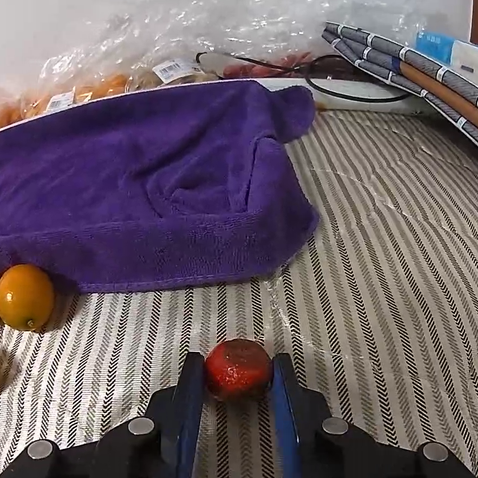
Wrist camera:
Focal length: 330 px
**How wide should I open the fingers to get around the small red fruit at pixel (237,368) (cm)? Tell me briefly.**
2.3 cm, roughly.

**How far from the camera would you say the small red fruit at pixel (237,368) is (cm)? Tell me briefly.**
Roughly 10.8 cm from the viewpoint.

